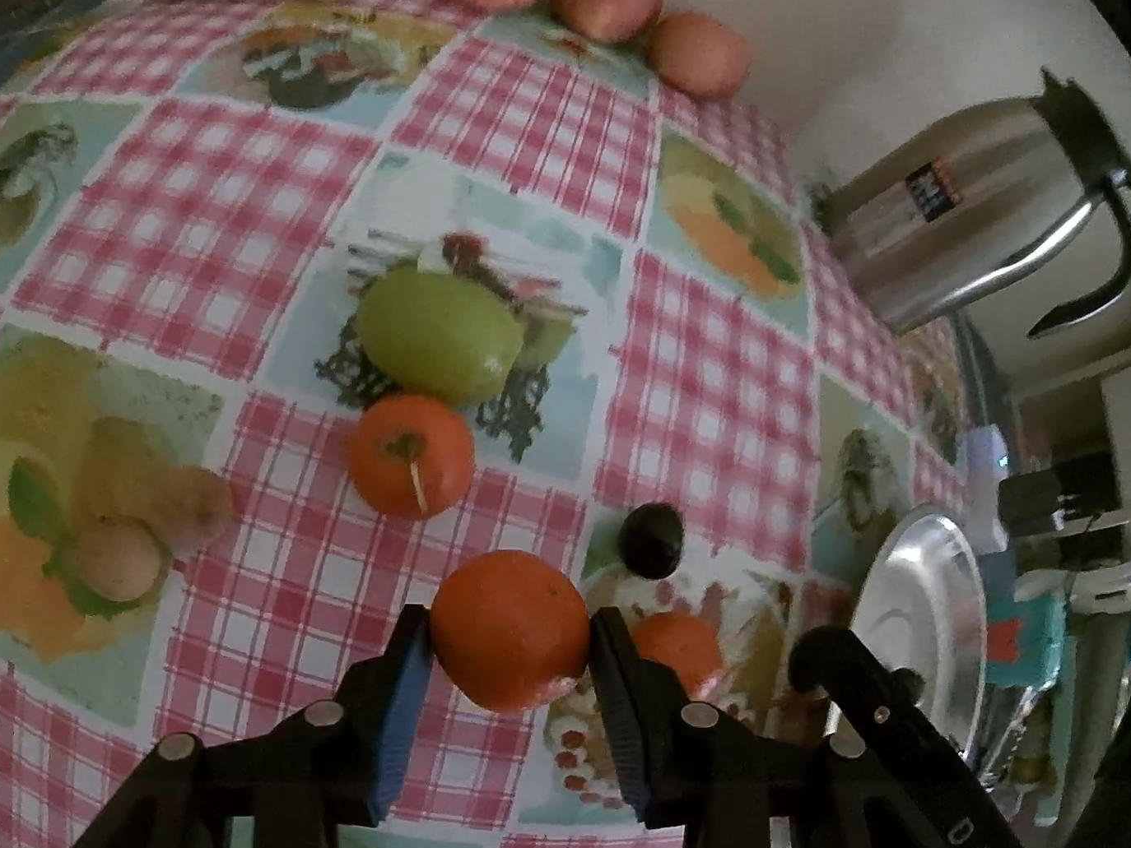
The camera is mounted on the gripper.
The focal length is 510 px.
Operator: In a Cartesian frame with y pointing up over the image, would subtracting the y of the dark plum at pixel <651, 540> from the y of the green apple at pixel <444, 335> give a positive or negative number?
Robot: positive
Operator: If the wrist camera were rolled a full turn about its viewing axis before the shot, which side of the green apple at pixel <444, 335> would the dark plum at pixel <651, 540> appear on, left or right?
Robot: right
Operator: If the arm slides the dark plum at pixel <651, 540> to the left in the image, does that move it toward or away from the green apple at pixel <444, 335>?
Robot: toward
